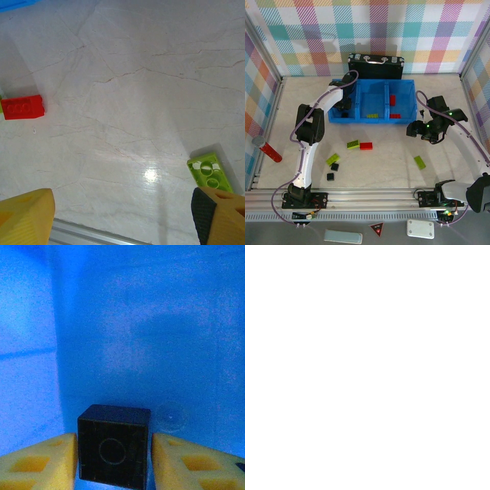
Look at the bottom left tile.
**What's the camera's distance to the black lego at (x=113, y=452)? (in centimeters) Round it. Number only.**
9

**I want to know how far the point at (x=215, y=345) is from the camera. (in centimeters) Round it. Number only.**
9

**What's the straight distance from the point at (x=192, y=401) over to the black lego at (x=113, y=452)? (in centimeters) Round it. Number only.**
4

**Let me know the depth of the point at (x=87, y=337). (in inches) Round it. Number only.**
4

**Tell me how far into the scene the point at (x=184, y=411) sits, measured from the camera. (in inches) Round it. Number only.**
4

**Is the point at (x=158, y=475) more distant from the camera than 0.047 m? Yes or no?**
yes

